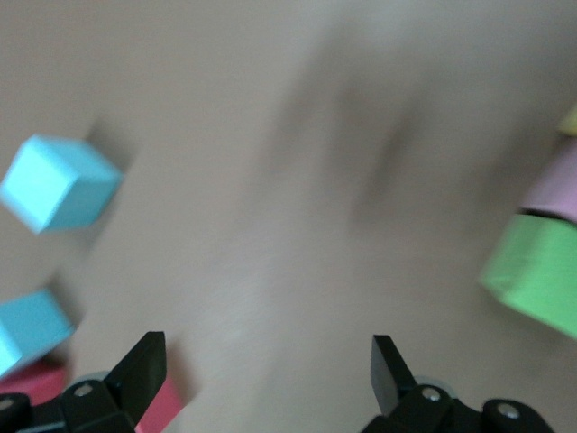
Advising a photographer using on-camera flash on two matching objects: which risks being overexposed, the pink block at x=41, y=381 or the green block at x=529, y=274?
the green block
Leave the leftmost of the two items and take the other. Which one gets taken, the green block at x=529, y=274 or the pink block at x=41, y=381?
the green block
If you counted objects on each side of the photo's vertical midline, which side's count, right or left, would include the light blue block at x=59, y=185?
left
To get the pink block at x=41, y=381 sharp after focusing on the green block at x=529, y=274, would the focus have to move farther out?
yes
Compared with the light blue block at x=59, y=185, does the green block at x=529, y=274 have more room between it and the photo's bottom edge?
no
